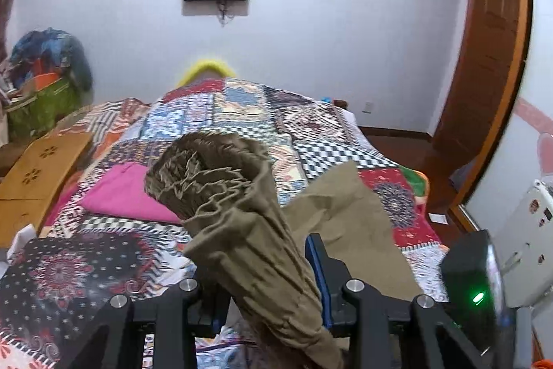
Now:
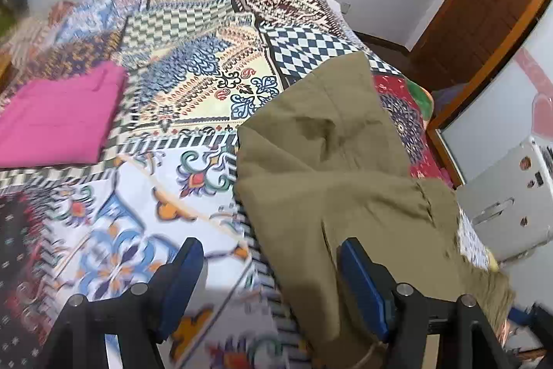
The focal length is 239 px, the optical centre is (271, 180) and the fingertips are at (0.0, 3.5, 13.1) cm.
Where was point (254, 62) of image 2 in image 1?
[290, 171]
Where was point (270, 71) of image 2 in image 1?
[301, 177]
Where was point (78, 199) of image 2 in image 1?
[181, 242]
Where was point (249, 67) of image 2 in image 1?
[288, 174]
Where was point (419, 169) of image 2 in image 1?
[410, 231]
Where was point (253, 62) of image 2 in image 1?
[290, 171]
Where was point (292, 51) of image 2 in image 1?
[316, 161]
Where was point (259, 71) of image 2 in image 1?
[294, 176]
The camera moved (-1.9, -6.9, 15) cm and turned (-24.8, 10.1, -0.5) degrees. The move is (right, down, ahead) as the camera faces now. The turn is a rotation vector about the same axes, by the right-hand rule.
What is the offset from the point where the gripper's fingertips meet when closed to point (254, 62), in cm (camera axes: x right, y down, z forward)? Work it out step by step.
Match in image 1: (290, 171)
Lens distortion: small
Corrected for the turn = (290, 171) rotated by (24.8, -10.1, 0.5) degrees = (247, 58)
Parallax in x = 247 - 254 = -7 px, too small to triangulate
Estimated depth ≈ 24.3 cm
Right of the camera ≈ -2.0 cm
Down from the camera ≈ -13.3 cm
Offset = (right, down, depth) - fingertips = (-2.0, -13.3, 24.3) - (0.0, 3.5, 13.1) = (-2.0, -16.8, 11.2) cm
Would closing now pinch that exact spot? no
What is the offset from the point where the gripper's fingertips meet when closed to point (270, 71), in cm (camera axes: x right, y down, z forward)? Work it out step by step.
Match in image 1: (301, 177)
Lens distortion: too large to triangulate
Estimated depth ≈ 24.1 cm
Right of the camera ≈ -0.1 cm
Down from the camera ≈ -11.9 cm
Offset = (right, down, depth) - fingertips = (-0.1, -11.9, 24.1) - (0.0, 3.5, 13.1) = (-0.1, -15.4, 11.0) cm
Would closing now pinch that exact spot? no
